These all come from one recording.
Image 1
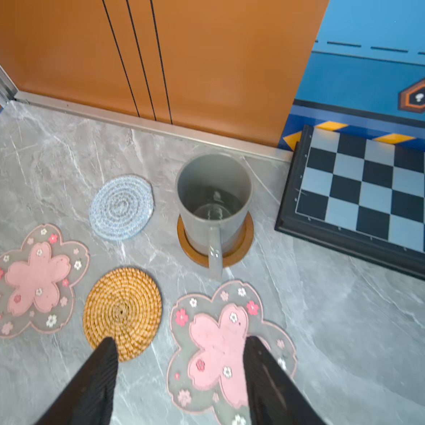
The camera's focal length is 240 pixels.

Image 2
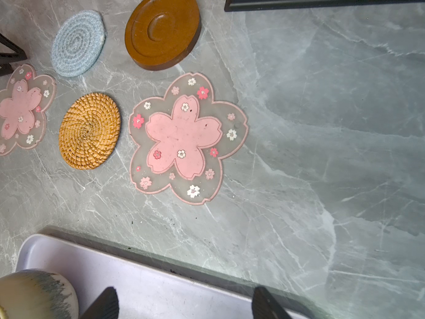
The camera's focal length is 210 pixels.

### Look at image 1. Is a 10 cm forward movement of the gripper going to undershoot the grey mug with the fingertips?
yes

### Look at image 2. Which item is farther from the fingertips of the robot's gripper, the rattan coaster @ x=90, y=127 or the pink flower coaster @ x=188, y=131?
rattan coaster

